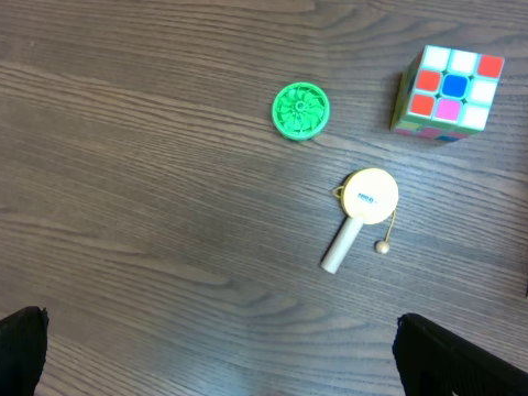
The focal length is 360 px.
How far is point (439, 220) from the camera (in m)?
0.32
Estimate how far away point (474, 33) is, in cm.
31.7
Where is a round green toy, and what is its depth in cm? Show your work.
Location: (301, 102)
Endpoints: (272, 111), (329, 111)
Apparent size = 329 - 272 = 57 px
Real size ~ 5.1 cm
Depth = focal length * real size / apparent size = 360 * 5.1 / 57 = 32.2 cm
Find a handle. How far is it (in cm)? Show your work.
Location: (352, 224)
Endpoints: (327, 270), (356, 218)
Apparent size = sqrt((356 - 327)**2 + (270 - 218)**2) = 60 px
Real size ~ 5.3 cm
Depth = focal length * real size / apparent size = 360 * 5.3 / 60 = 31.8 cm
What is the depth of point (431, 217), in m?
0.32
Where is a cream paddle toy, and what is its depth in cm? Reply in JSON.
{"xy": [367, 194], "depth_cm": 31.4}
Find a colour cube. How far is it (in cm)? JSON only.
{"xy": [450, 76], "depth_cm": 26.8}
